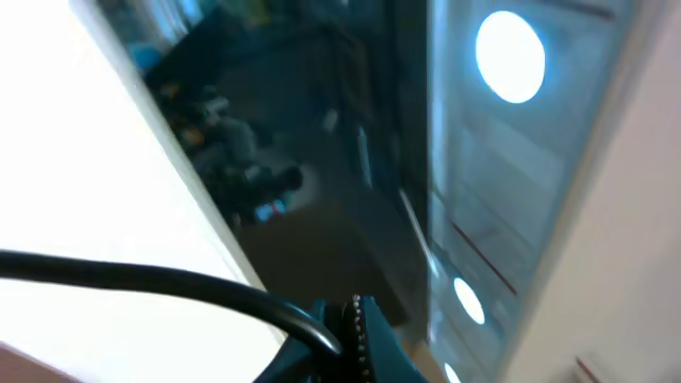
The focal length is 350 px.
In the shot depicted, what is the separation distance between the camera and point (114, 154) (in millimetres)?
440

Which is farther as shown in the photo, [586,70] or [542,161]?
[542,161]

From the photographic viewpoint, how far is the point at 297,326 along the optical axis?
0.07 meters

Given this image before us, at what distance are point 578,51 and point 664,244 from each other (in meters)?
1.13

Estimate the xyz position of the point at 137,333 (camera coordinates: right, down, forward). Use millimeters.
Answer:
(-390, 269, 651)

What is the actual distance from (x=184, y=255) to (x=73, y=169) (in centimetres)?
21.7

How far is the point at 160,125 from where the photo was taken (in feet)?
1.49

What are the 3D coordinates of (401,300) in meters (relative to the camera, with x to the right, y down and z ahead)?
(0.194, 0.358, 1.137)

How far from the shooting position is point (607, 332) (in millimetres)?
2002

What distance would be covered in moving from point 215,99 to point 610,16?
2.778 feet

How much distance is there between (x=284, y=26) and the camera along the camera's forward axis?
619mm

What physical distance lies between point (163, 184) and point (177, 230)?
0.09 m

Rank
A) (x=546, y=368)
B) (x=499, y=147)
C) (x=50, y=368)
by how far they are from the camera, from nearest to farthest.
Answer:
(x=50, y=368) < (x=499, y=147) < (x=546, y=368)

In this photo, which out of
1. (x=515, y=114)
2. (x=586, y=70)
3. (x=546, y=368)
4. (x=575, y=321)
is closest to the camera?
(x=586, y=70)

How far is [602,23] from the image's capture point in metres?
0.75

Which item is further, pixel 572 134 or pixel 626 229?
pixel 626 229

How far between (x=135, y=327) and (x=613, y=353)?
9.233 feet

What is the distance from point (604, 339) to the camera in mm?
2084

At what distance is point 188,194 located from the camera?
51.8cm

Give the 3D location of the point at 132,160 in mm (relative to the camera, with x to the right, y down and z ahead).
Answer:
(-278, -42, 454)

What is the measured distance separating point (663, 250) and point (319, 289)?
1.51 metres

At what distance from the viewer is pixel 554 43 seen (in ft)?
2.56

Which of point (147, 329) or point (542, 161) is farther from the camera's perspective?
point (542, 161)
